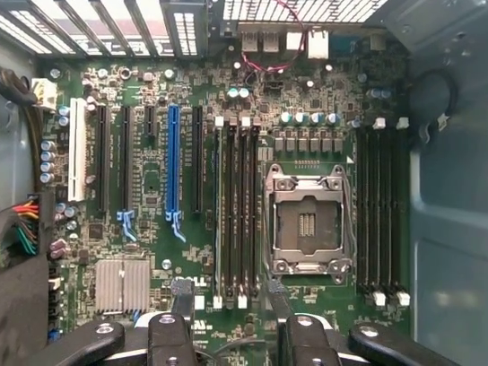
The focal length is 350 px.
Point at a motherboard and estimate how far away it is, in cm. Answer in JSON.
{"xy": [219, 173], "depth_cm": 29.3}
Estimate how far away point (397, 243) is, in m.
0.306
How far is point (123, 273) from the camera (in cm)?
29.7
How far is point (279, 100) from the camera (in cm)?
31.3
